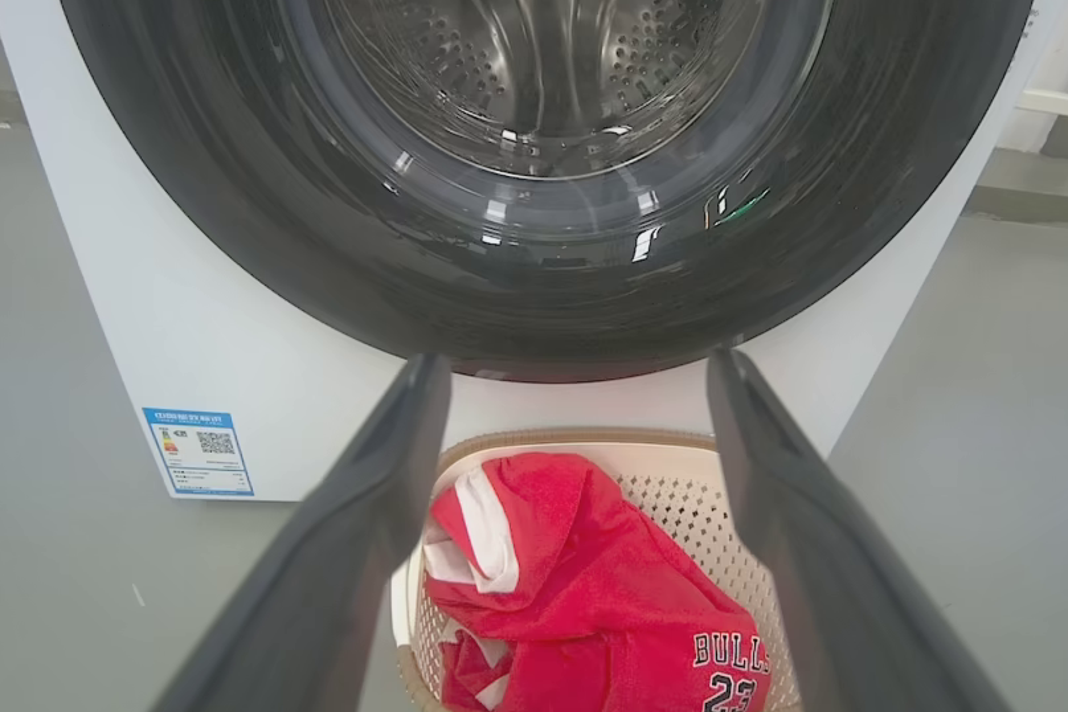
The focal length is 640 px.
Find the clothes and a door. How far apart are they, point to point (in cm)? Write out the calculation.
Clothes: pixel (590, 598), depth ≈ 47.6 cm
Door: pixel (921, 68), depth ≈ 35.4 cm
Gap in the image plane ≈ 39.4 cm
Depth gap = 47.6 − 35.4 = 12.2 cm
Total distance = √(gap in the image plane² + depth gap²) = √(39.4² + 12.2²) = 41.2 cm
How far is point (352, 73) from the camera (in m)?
0.40
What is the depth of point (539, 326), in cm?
44.7
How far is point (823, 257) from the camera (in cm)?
42.0
